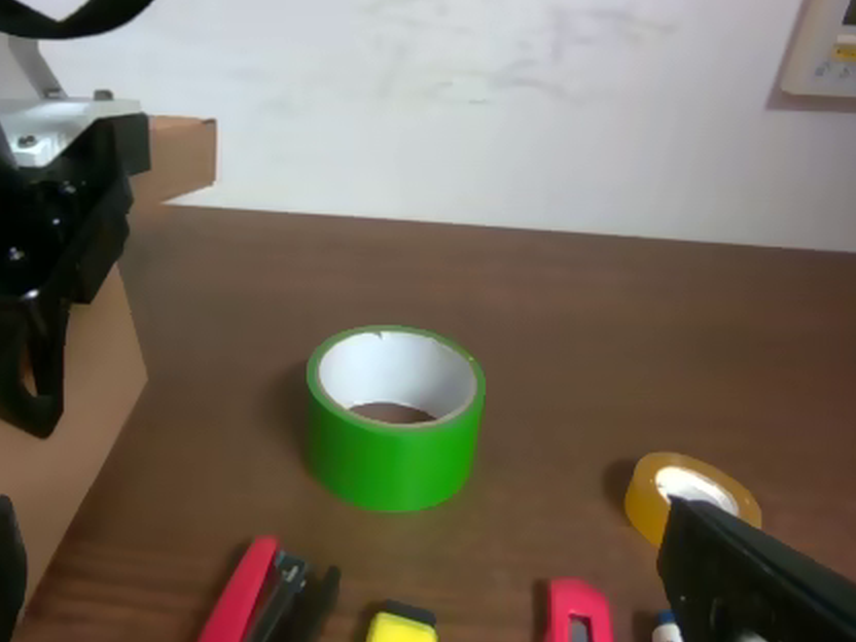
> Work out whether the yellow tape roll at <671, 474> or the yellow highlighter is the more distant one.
the yellow tape roll
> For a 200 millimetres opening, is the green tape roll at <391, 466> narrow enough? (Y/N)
Y
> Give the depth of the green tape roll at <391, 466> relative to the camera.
about 303 millimetres
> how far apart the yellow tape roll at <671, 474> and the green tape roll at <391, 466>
about 141 millimetres
